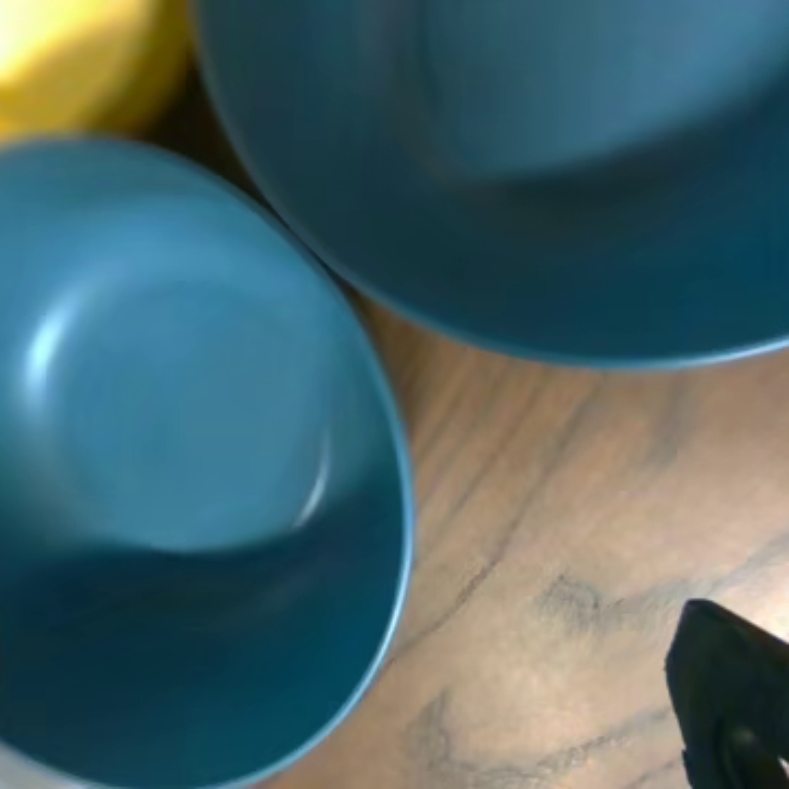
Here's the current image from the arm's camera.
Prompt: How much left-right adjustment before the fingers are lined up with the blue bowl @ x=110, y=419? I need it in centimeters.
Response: 7.3 cm to the left

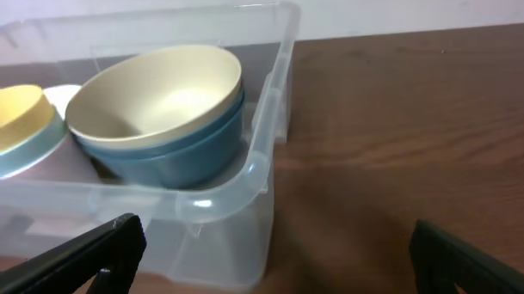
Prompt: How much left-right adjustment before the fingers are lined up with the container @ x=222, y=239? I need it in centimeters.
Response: 2.9 cm to the left

